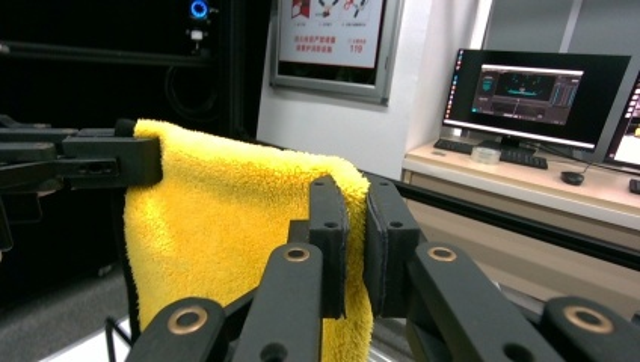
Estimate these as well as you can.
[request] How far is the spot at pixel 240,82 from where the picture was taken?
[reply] Approximately 1.37 meters.
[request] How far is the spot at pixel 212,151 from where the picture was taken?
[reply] Approximately 0.16 meters.
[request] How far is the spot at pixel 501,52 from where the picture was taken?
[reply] Approximately 1.39 meters.
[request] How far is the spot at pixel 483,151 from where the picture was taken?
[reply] Approximately 1.25 meters.
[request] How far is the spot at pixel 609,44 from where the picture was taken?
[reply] Approximately 1.34 meters.
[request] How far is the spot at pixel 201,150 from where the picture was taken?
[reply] Approximately 0.16 meters.
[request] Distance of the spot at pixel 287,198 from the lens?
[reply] Close to 0.13 meters.
